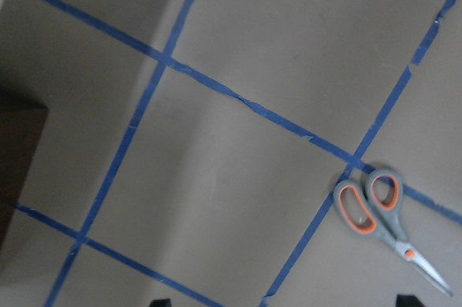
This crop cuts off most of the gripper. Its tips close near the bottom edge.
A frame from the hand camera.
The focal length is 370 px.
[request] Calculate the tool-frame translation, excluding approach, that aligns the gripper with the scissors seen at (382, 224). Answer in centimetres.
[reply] right: 13.6; down: 3.1
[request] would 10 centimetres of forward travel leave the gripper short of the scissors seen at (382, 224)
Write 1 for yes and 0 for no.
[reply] 1
